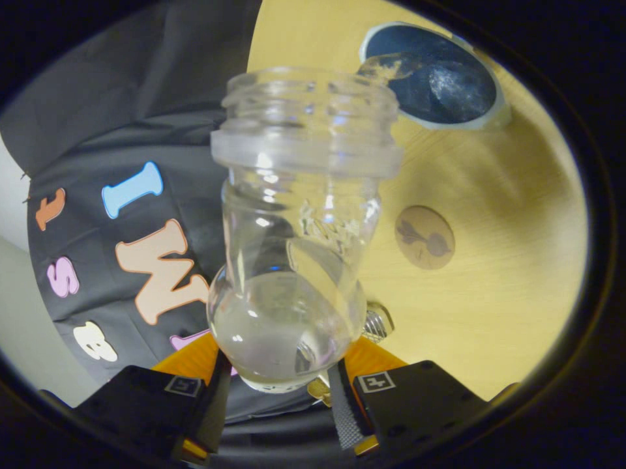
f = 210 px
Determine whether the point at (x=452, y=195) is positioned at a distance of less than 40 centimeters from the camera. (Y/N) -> Y.
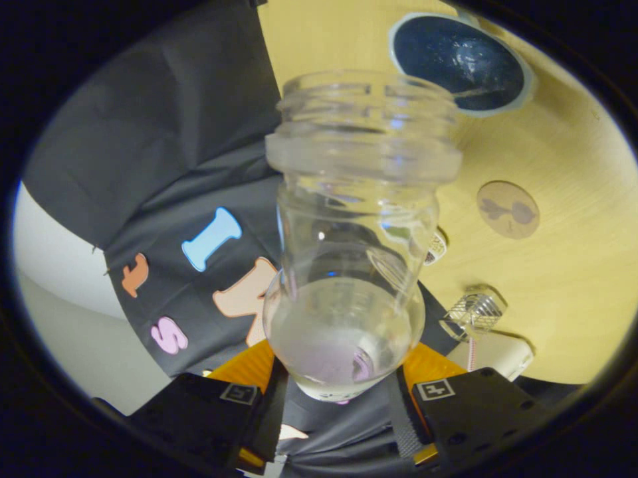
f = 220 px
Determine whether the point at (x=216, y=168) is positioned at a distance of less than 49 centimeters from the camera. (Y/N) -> N.
